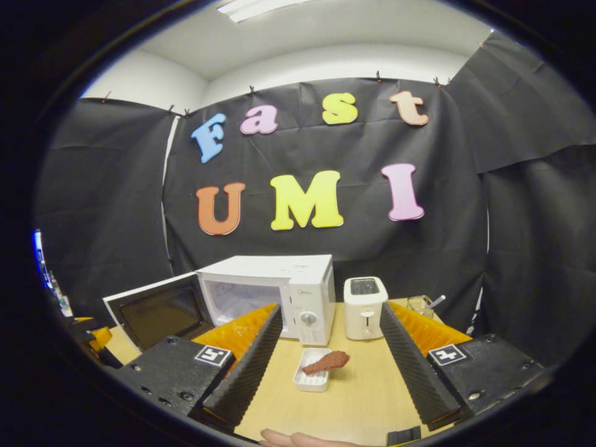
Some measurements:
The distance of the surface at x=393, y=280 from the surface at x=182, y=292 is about 0.873 m.
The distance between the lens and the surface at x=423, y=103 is 0.756 m.
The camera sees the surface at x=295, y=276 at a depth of 0.522 m.
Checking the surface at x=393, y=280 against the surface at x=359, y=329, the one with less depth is the surface at x=359, y=329.
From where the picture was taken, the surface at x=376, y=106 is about 0.852 m away.
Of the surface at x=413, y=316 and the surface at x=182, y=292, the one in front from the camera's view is the surface at x=413, y=316.
